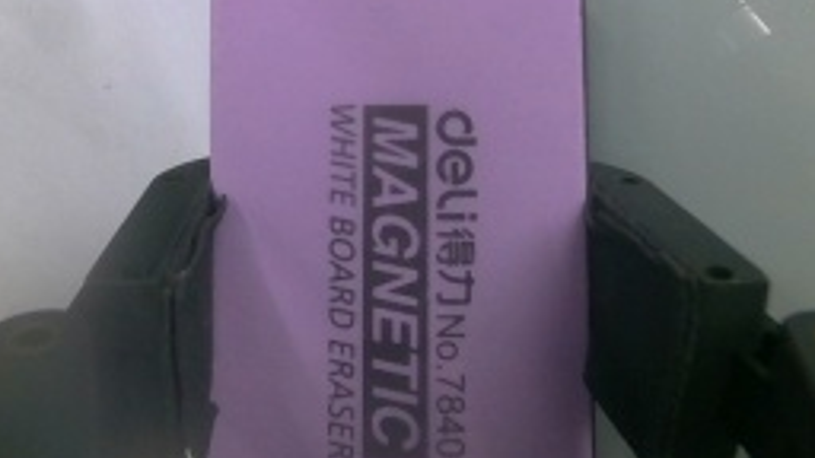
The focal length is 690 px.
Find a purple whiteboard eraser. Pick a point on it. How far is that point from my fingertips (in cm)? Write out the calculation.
Where the fingertips would meet: at (384, 208), depth ≈ 11.2 cm
Purple whiteboard eraser: at (402, 437), depth ≈ 8.7 cm
Ahead = object depth - fingertip depth = 8.7 - 11.2 = -2.5 cm
Right of the fingertips ≈ 0.0 cm
Down from the fingertips ≈ 2.7 cm
Total distance = sqrt(ahead^2 + right^2 + down^2) = sqrt((-2.5)^2 + 0.0^2 + 2.7^2) = 3.7 cm
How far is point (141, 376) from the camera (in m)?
0.072
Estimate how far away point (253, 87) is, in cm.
9.1
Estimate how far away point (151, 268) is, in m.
0.072
